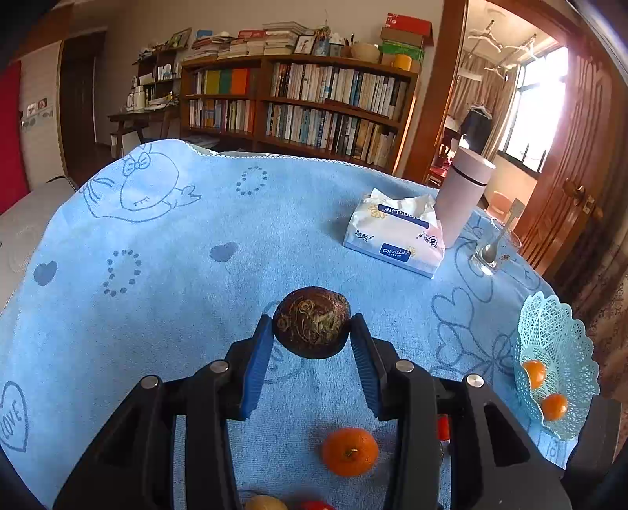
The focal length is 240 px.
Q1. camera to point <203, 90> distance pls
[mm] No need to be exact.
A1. 1342 mm.

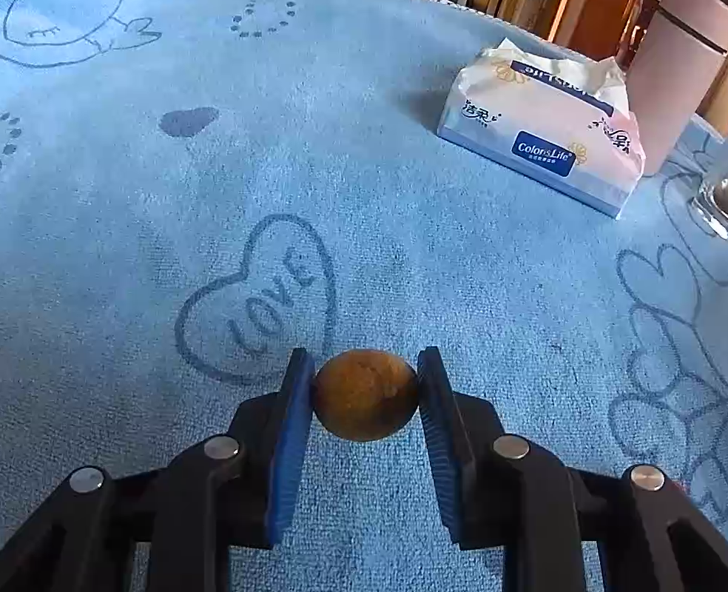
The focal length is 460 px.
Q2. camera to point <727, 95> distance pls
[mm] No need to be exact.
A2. 2814 mm.

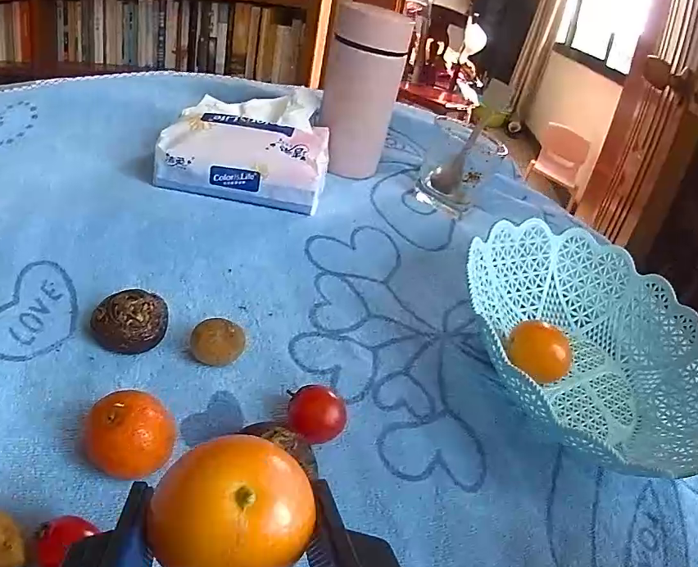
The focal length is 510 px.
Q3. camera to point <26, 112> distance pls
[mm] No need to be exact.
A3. 415 mm.

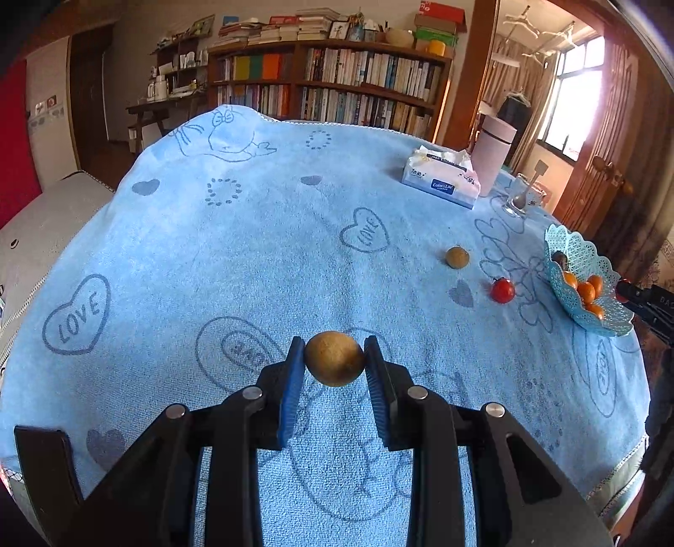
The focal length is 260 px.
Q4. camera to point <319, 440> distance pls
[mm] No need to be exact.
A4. 138 mm.

